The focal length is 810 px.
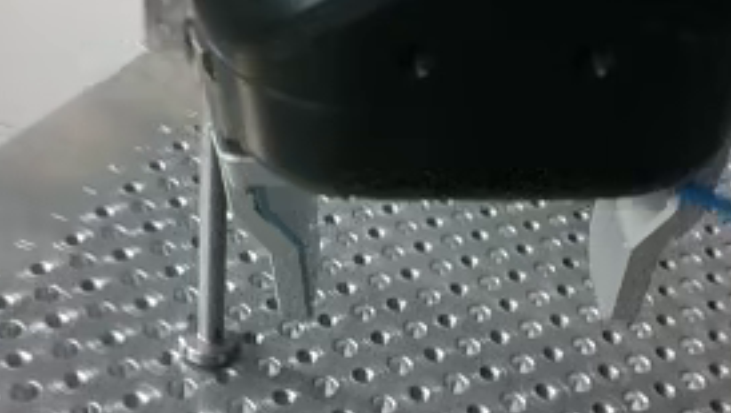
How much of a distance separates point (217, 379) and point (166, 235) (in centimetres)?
7.7

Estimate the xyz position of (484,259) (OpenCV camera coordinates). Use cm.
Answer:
(4.9, 2.2, 33.1)

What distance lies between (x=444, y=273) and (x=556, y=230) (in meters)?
0.06

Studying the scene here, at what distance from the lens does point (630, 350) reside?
29.7cm

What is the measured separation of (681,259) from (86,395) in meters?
0.25

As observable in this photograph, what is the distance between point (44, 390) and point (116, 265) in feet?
0.20

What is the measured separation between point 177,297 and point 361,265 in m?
0.07

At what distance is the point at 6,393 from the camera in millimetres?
243

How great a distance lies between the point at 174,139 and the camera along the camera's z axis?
37.4 cm

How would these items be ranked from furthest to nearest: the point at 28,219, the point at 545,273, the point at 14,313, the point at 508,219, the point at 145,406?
the point at 508,219 > the point at 545,273 > the point at 28,219 > the point at 14,313 > the point at 145,406

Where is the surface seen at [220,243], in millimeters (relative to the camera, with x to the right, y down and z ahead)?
(-43, 11, 243)

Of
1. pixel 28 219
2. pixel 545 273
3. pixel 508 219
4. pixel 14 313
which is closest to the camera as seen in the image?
pixel 14 313

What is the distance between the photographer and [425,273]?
319 millimetres

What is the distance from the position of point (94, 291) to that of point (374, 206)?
123 millimetres

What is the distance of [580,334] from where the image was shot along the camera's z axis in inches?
11.84

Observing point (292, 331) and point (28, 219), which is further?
point (28, 219)

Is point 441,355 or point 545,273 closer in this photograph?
point 441,355

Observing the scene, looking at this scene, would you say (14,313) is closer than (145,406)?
No

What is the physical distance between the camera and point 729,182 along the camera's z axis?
41.7 centimetres

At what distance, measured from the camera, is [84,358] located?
25.8 centimetres

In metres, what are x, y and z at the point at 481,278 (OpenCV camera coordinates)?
(0.046, 0.029, 0.322)

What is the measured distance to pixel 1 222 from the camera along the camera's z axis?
0.31 metres

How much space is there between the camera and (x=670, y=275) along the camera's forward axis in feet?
1.11
